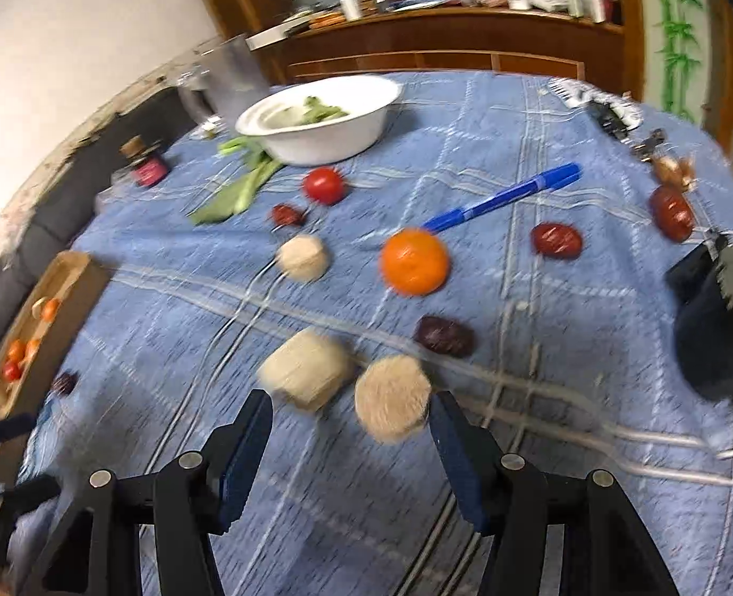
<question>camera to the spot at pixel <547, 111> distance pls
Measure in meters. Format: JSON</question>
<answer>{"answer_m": 0.255}</answer>
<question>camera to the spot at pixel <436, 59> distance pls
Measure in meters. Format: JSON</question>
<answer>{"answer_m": 0.633}</answer>
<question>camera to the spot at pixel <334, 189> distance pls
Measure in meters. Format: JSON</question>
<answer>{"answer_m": 0.227}</answer>
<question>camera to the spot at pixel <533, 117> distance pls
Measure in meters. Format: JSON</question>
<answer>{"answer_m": 0.254}</answer>
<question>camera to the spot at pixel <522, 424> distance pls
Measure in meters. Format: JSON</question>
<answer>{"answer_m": 0.116}</answer>
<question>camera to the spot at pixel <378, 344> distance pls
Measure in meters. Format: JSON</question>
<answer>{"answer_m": 0.159}</answer>
